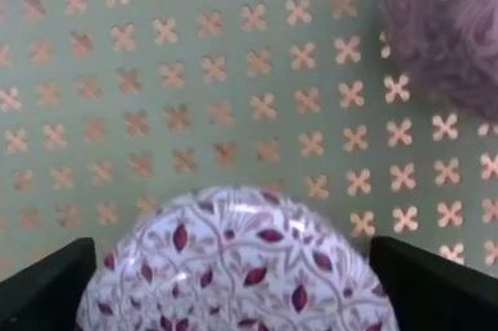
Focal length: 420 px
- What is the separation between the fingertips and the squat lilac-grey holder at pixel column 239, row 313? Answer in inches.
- 1.5 in.
